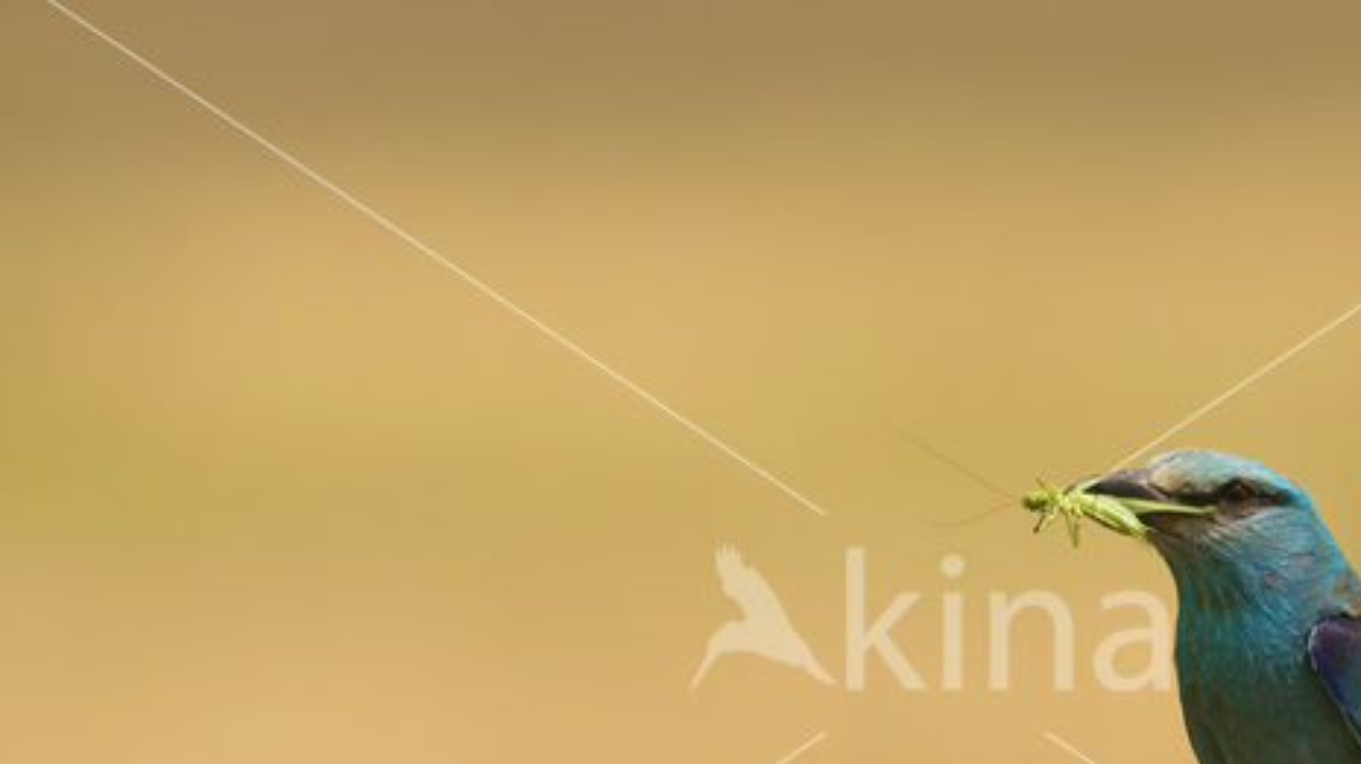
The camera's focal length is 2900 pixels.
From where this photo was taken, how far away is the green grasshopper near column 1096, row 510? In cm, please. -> 99.0 centimeters.
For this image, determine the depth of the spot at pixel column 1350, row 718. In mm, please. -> 1014 millimeters.
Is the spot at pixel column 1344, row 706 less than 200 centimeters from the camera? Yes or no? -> Yes.
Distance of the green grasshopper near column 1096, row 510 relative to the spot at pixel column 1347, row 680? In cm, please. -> 11.2 centimeters.
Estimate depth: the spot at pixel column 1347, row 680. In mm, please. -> 1020 millimeters.
